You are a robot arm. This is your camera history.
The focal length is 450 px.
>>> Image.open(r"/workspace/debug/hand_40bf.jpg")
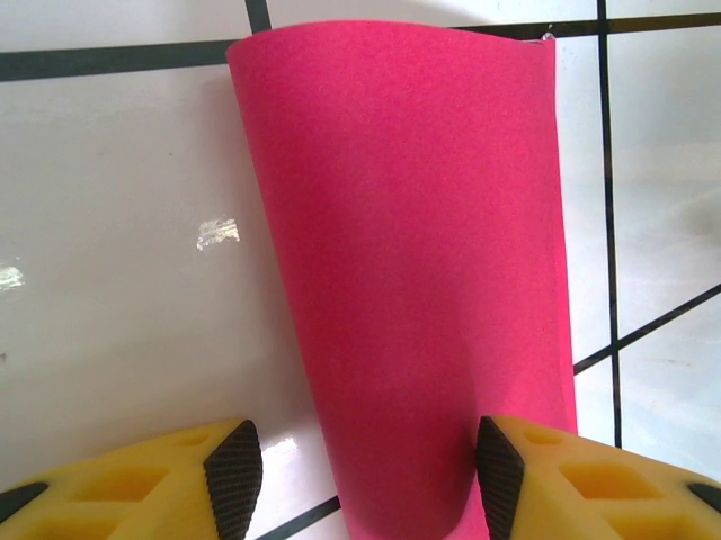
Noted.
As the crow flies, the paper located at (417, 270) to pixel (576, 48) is 3 in.
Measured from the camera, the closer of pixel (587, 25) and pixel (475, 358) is pixel (475, 358).
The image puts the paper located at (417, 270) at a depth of 3 in.
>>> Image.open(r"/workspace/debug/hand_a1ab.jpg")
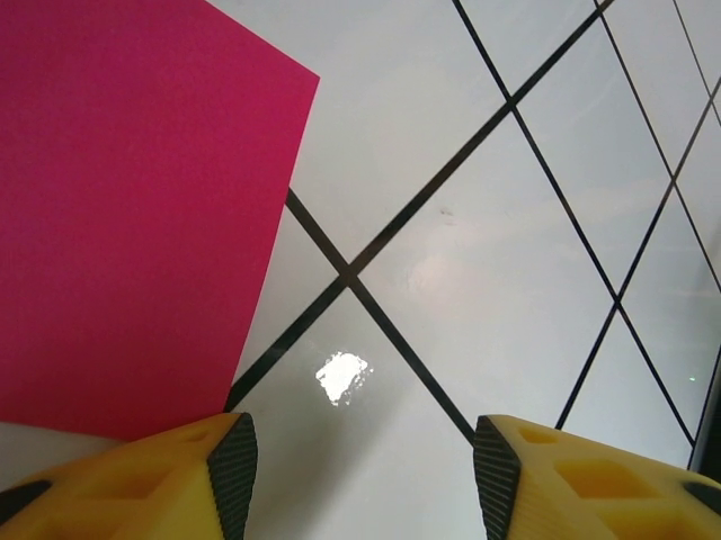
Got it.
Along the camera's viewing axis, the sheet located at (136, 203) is 4 in out.
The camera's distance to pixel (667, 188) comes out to 9 in.
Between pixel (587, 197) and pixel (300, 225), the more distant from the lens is pixel (587, 197).
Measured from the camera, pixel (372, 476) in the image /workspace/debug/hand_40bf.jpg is 3 in away.
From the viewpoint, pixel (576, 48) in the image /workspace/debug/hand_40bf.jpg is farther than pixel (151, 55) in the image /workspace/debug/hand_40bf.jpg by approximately 2 in.
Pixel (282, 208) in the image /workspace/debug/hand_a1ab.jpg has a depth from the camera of 4 in.
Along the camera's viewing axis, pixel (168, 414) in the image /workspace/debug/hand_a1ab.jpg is 4 in out.
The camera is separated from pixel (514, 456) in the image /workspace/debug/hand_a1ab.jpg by 3 in.
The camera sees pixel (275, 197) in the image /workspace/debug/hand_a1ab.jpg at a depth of 4 in.
